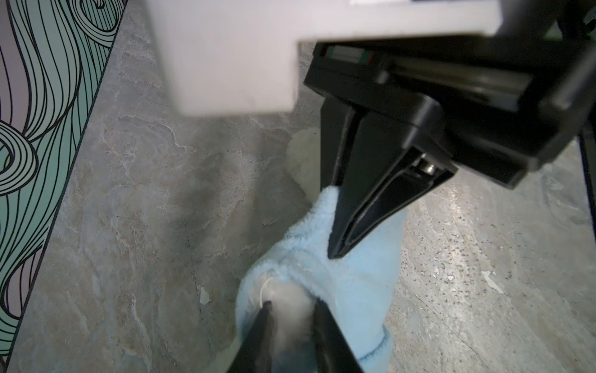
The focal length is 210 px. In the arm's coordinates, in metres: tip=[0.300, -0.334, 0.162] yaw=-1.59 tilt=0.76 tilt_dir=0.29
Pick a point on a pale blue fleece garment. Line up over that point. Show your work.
Pale blue fleece garment: at (352, 281)
Going straight down, the gripper lands at: (291, 313)
Gap right in the image ≈ 0.027 m
Gap up in the image ≈ 0.010 m
Image right, in the arm's axes = (cos(yaw), sin(yaw)) = (cos(-1.59), sin(-1.59)) = (-0.019, -1.000)
Image up, in the arm's axes = (-sin(yaw), cos(yaw)) = (1.000, -0.019)
Move = gap right × image right + gap up × image up = 0.027 × (-0.019, -1.000) + 0.010 × (1.000, -0.019) = (0.009, -0.027) m
Target = tip + move = (0.300, -0.334) + (0.009, -0.027) = (0.309, -0.361) m
Distance to move = √(0.009² + (-0.027)²) = 0.028 m
Lined up already (within 0.02 m)? 0.028 ≥ 0.02, so no
